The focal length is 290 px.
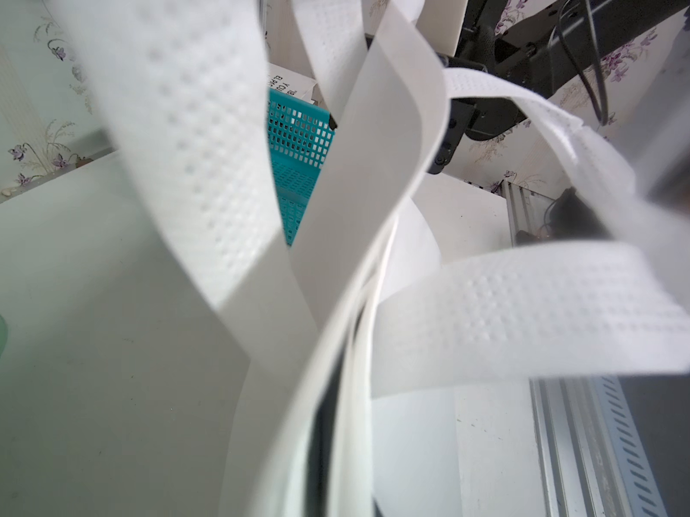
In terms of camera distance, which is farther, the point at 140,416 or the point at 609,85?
the point at 609,85

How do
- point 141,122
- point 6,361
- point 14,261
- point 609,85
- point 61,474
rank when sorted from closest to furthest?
point 141,122 < point 61,474 < point 6,361 < point 14,261 < point 609,85

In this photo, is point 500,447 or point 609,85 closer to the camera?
point 500,447

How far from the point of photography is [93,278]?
31.1cm

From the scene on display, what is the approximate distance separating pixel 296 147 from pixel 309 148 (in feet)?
0.088

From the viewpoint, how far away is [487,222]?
0.626m

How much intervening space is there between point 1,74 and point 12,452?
0.421 m

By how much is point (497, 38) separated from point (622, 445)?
452 millimetres

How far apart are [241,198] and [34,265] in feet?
1.364

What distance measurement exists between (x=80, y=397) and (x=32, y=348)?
2.78 inches

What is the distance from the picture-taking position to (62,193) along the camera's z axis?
0.374 m

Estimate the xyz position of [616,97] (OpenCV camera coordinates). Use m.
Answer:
(0.562, -0.316, 0.645)

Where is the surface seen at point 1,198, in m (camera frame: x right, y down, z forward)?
(-0.477, -0.078, 0.365)

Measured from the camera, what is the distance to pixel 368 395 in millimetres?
63

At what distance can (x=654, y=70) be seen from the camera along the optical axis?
60.8cm

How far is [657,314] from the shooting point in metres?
0.059

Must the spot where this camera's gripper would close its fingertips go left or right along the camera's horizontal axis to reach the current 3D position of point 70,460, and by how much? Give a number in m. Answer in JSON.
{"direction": "left", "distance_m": 0.210}

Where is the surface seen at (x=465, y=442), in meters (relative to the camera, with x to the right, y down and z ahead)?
(0.125, 0.182, 0.319)

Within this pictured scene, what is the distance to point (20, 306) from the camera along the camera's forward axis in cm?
27.1

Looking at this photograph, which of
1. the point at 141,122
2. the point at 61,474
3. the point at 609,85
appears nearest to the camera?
the point at 141,122

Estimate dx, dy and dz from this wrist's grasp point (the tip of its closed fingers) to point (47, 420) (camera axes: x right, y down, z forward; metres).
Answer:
(-0.242, 0.077, 0.130)

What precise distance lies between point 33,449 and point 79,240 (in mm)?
221

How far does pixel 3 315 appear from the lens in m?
0.262

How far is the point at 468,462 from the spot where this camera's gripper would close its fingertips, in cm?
28.8

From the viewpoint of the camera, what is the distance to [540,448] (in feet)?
1.118

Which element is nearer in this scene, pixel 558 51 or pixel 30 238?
pixel 558 51

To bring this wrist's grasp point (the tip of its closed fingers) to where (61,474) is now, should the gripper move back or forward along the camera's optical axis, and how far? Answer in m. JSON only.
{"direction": "forward", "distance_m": 0.113}
